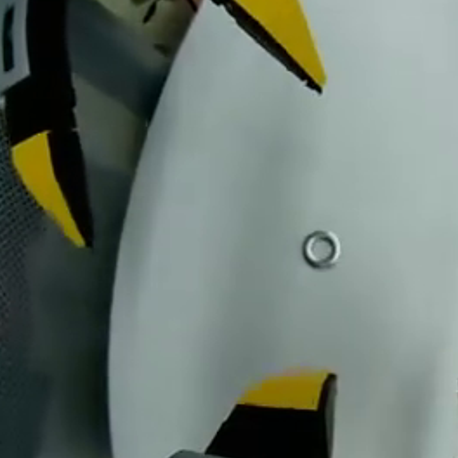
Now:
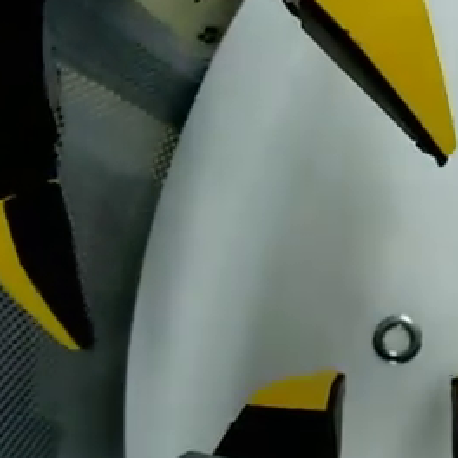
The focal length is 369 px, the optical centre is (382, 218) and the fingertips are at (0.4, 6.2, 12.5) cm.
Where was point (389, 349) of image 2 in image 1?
[312, 254]
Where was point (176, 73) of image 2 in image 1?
[146, 70]
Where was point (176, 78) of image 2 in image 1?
[147, 74]
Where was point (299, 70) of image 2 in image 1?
[243, 54]
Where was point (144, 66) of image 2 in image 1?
[123, 67]
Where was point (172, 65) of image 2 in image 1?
[144, 65]
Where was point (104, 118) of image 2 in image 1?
[90, 110]
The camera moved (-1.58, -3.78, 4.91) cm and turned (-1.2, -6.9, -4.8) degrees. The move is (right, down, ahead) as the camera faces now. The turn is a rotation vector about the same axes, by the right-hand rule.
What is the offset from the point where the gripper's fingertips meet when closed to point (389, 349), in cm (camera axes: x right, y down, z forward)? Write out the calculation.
Same point in image 1: (312, 254)
Lens distortion: small
Without the rotation = (312, 254) rotated by (1.2, 6.9, 4.8) degrees = (355, 242)
Parallax in y = 242 − 349 = -107 px
Pixels from centre = 242 − 218 = 24 px
Depth = (focal length × move down − pixels from centre × move ahead) ÷ parallax = (369 × (-3.78) − 24 × 4.91) ÷ (-107) = (-1394.82 − 117.84) ÷ (-107) = -1512.66 ÷ (-107) = 14.1 cm
Right of the camera ≈ 0.3 cm
Down from the camera ≈ 5.2 cm
From the fingertips = (right, down, depth) − fingertips = (0.3, 5.2, 14.1) − (0.4, 6.2, 12.5) = (-0.1, -1.0, 1.6) cm
Between the fingers? no
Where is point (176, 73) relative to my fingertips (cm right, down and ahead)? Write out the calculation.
Same point in image 1: (146, 70)
Lens distortion: too large to triangulate
Depth ≈ 16.1 cm
Right of the camera ≈ -10.9 cm
Down from the camera ≈ -7.6 cm
From the fingertips = (right, down, depth) − fingertips = (-10.9, -7.6, 16.1) − (0.4, 6.2, 12.5) = (-11.3, -13.8, 3.6) cm
Between the fingers? no
